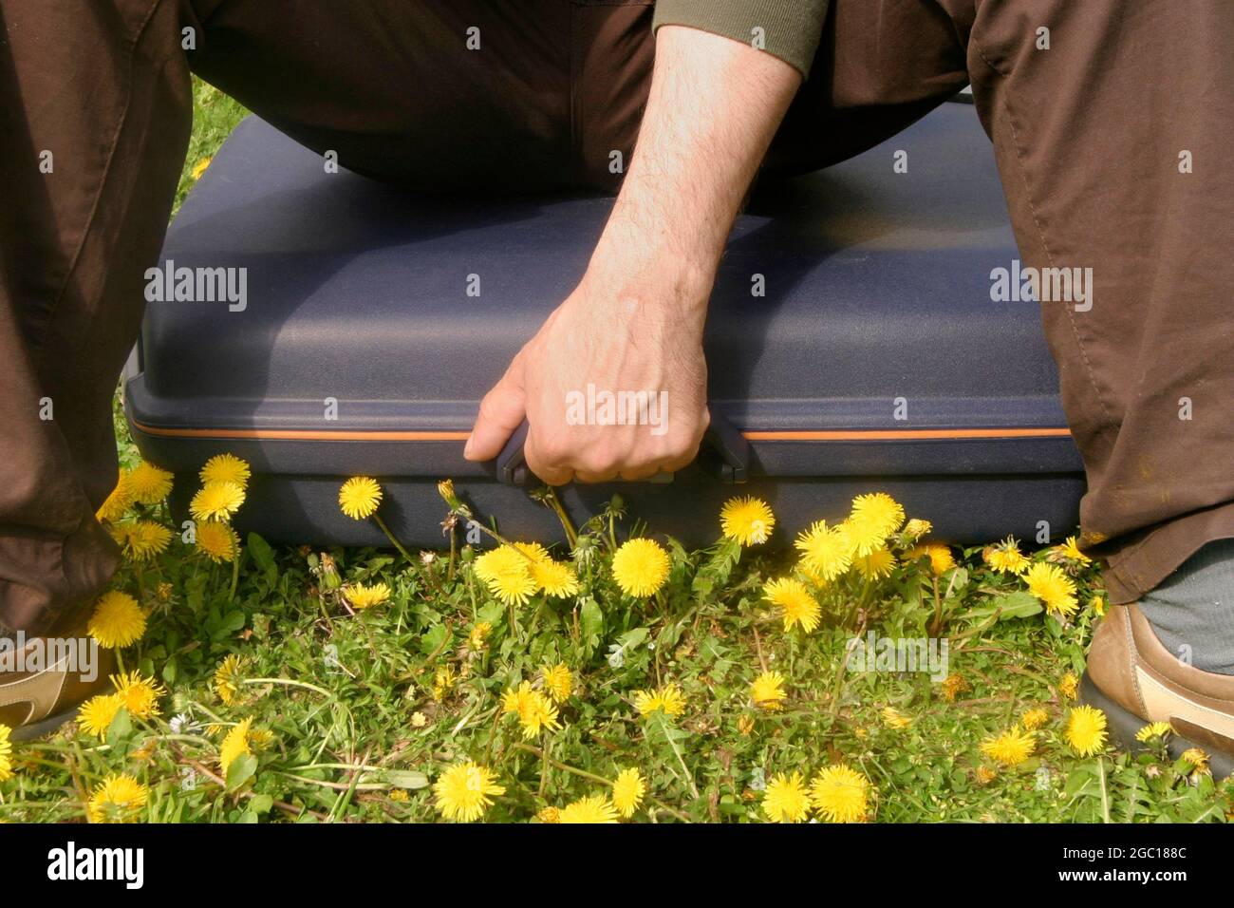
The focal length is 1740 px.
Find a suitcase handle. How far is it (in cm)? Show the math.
Pixel: (711, 441)
Edge pixels: (494, 461), (748, 451)
Span in the image = √((748 − 494)² + (461 − 451)²) = 254 px
Real span ≈ 16.4 cm
Distance = focal length × real span ÷ span in the image = 1740 × 16.4 ÷ 254 = 112.3 cm
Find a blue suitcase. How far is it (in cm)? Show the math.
Pixel: (776, 362)
Edge pixels: (147, 340), (1050, 362)
Span in the image = √((1050 − 147)² + (362 − 340)²) = 903 px
Real span ≈ 60.4 cm
Distance = focal length × real span ÷ span in the image = 1740 × 60.4 ÷ 903 = 116.4 cm
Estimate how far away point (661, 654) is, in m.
1.145
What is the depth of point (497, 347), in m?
1.133
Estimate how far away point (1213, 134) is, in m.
0.931
